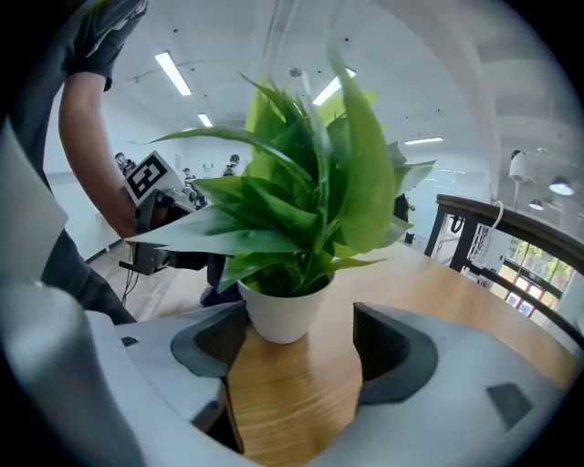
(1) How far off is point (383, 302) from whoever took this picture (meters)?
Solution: I'd estimate 0.232 m.
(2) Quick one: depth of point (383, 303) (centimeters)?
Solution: The camera is 23.0 cm from point (383, 303).
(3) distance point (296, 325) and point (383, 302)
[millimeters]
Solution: They're about 201 mm apart.
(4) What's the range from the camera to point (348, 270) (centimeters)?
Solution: Approximately 34.8 cm.
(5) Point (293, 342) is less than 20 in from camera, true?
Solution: yes
